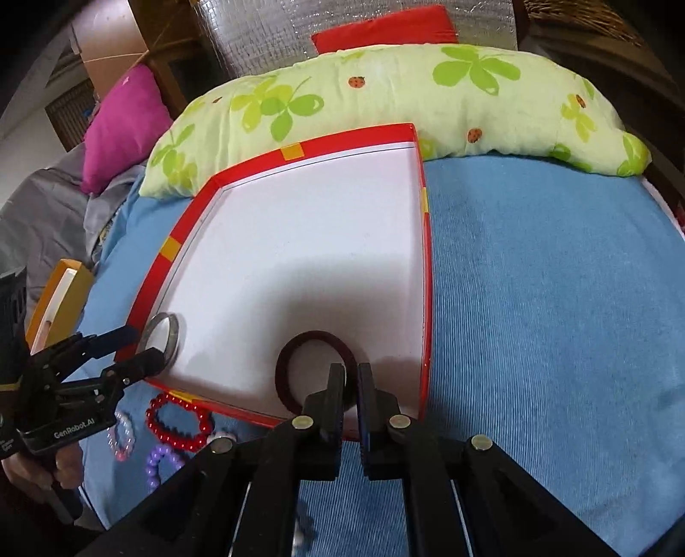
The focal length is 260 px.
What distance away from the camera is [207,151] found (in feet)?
0.940

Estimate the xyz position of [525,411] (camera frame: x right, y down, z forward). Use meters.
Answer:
(0.093, 0.057, 0.105)

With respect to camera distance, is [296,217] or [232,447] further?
[296,217]

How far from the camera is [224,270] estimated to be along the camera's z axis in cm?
21.6

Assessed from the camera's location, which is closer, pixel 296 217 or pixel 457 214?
pixel 457 214

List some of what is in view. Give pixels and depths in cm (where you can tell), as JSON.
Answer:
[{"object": "silver bangle", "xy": [173, 332]}, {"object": "red bead bracelet", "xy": [171, 433]}, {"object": "green clover-print pillow", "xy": [428, 99], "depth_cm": 19.7}, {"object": "red-rimmed white tray", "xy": [423, 266]}, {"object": "orange box", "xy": [59, 300]}, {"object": "dark brown bangle", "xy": [296, 342]}]

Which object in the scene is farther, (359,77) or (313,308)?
(359,77)

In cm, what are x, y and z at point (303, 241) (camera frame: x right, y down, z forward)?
(-3.5, -4.8, 20.2)

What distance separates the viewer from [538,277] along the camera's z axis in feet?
0.472

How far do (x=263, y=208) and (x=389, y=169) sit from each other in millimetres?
131

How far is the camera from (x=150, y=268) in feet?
0.722

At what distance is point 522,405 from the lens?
107mm

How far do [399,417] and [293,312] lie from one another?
0.109 meters

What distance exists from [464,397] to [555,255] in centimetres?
13.0

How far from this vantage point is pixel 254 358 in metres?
0.160

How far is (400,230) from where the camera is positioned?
18.0 centimetres

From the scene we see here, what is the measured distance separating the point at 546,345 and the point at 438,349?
0.226 ft

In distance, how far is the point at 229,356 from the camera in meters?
0.167
